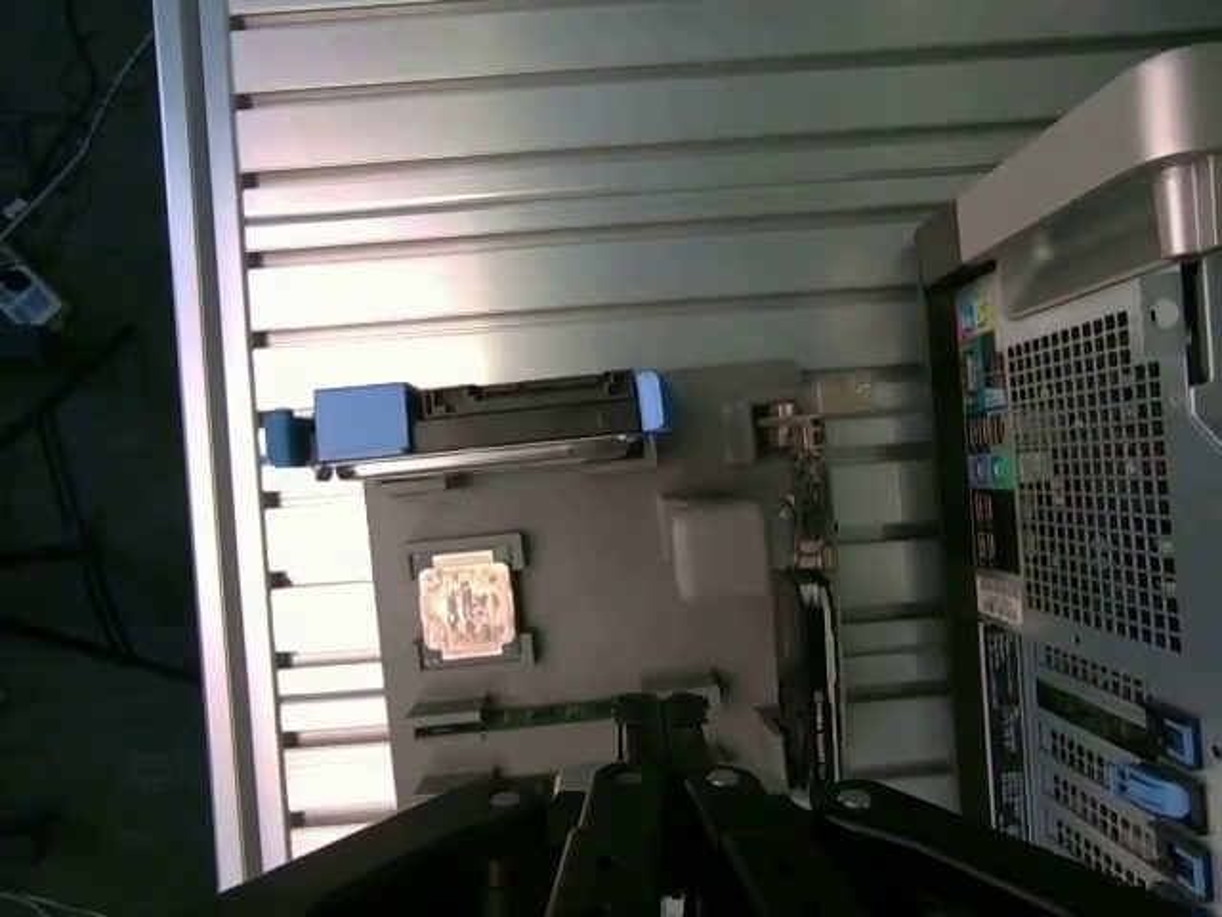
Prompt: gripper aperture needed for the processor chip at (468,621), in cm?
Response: 4.4 cm

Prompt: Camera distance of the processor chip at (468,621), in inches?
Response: 13.8 in

